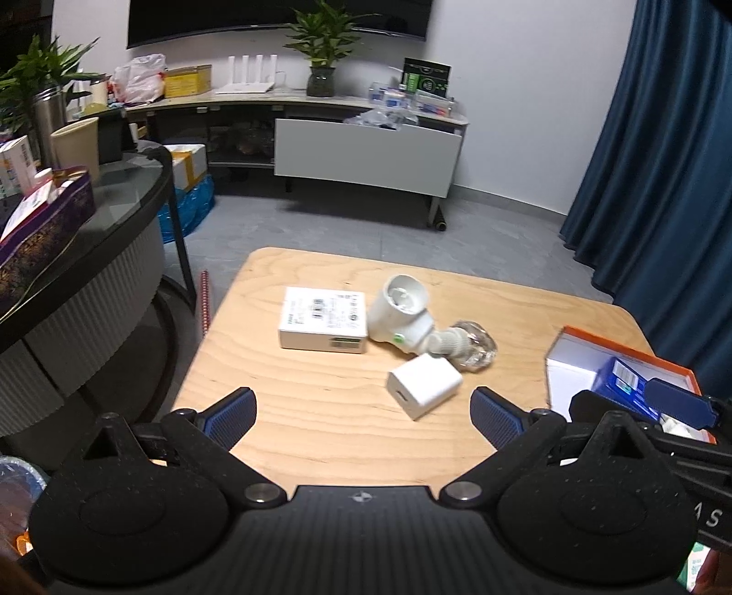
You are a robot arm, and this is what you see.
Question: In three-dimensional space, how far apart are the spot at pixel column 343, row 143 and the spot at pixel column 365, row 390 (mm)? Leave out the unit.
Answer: 887

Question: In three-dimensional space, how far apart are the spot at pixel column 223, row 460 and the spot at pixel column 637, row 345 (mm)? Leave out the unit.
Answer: 505

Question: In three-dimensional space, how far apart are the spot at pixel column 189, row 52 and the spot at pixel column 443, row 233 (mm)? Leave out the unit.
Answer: 1342

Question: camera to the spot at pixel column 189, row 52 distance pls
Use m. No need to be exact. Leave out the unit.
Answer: 0.98

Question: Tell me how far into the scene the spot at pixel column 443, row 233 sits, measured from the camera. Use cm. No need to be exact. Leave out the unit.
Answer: 123

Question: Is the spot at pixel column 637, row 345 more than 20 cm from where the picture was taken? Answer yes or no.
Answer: Yes

